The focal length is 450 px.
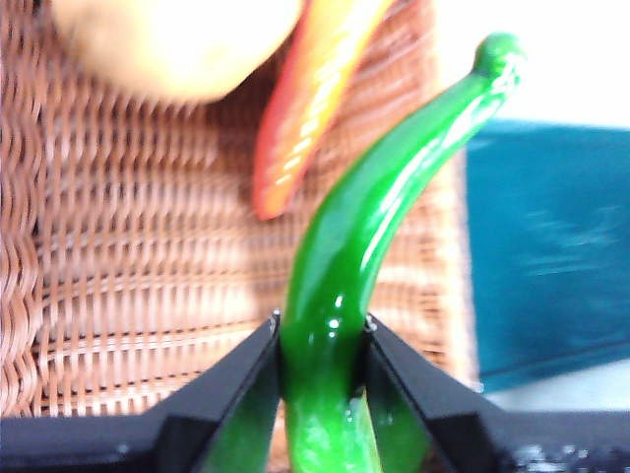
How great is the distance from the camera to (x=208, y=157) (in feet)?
0.691

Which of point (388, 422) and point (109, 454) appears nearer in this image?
point (109, 454)

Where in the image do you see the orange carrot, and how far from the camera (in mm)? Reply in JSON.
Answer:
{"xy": [310, 93], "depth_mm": 190}

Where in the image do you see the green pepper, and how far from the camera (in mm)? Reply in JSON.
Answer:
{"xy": [364, 227], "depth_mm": 101}

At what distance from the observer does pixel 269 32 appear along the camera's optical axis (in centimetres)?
17.0

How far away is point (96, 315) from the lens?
0.186m

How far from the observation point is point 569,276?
0.300m

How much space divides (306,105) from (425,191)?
0.064 m

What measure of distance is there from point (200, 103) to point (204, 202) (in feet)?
0.152

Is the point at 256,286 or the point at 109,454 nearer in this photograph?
the point at 109,454

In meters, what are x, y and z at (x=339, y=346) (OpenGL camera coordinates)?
(0.004, -0.025, -0.103)

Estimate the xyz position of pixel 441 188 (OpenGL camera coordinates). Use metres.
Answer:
(0.053, 0.021, -0.198)

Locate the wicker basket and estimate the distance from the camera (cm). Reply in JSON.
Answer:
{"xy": [149, 287], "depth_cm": 19.6}

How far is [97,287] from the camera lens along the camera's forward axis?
0.187 metres

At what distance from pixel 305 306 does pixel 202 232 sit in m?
0.118

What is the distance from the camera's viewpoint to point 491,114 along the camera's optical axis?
11.1 cm

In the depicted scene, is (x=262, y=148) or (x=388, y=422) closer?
(x=388, y=422)

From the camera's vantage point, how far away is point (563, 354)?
0.959ft

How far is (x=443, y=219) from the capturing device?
7.74 inches
